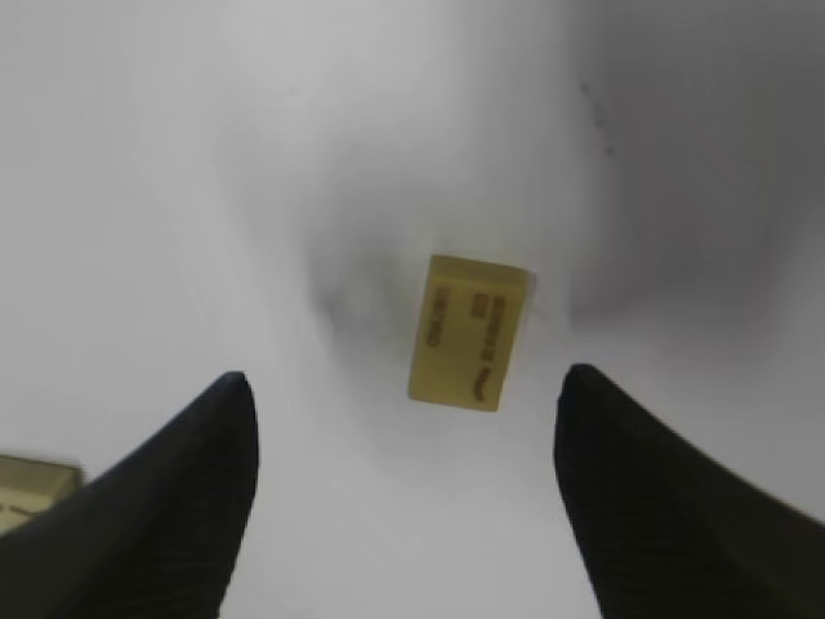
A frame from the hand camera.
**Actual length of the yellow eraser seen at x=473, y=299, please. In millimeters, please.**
The true length of the yellow eraser seen at x=473, y=299, not its pixel size, is 32 mm.

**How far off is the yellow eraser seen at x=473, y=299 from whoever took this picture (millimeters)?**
Along the camera's viewing axis, the yellow eraser seen at x=473, y=299 is 130 mm out.

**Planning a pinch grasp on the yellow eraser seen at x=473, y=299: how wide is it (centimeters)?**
To grasp the yellow eraser seen at x=473, y=299, the gripper must open about 2.0 cm.

